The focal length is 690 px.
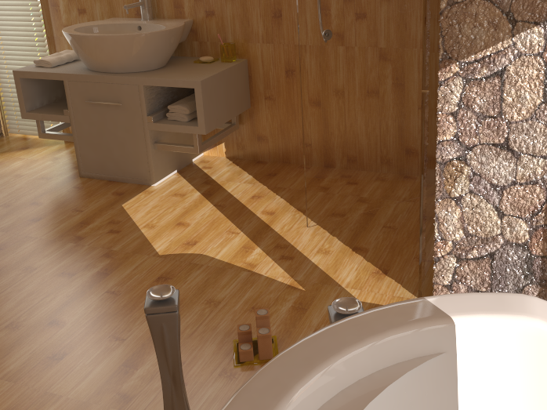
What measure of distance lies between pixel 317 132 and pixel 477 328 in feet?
5.97

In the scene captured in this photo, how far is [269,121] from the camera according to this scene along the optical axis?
3.76m

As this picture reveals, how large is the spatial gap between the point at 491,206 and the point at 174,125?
1.79 meters

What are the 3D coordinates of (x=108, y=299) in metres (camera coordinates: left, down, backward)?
(0.60, 0.34, -2.60)

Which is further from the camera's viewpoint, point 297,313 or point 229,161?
point 229,161

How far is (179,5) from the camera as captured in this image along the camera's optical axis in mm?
3711

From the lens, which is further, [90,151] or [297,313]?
[90,151]

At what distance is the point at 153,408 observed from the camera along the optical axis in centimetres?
202

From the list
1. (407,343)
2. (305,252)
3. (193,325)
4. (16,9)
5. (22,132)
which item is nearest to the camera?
(407,343)

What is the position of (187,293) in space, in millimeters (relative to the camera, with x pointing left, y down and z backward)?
(314, 324, -2600)

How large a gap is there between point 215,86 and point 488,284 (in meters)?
1.74

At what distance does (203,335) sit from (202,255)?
571 mm

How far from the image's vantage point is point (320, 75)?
277cm

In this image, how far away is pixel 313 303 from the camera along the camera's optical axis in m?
2.48

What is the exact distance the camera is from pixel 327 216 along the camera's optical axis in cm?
302

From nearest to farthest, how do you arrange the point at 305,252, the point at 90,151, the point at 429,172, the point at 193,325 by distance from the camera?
the point at 429,172
the point at 193,325
the point at 305,252
the point at 90,151

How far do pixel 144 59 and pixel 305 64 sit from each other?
3.52 feet

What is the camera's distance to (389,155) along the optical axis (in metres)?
3.05

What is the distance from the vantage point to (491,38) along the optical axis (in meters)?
1.92

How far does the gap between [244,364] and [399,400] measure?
111 cm

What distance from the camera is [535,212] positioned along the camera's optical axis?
207 centimetres

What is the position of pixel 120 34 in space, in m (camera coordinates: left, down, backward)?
(0.73, -0.82, -3.34)

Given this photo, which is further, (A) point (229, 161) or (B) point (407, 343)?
(A) point (229, 161)
